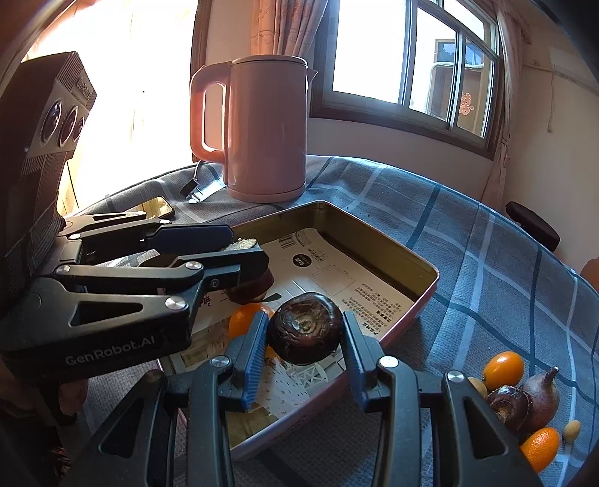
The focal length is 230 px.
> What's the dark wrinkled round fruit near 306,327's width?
0.037 m
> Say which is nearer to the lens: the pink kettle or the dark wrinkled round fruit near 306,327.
the dark wrinkled round fruit
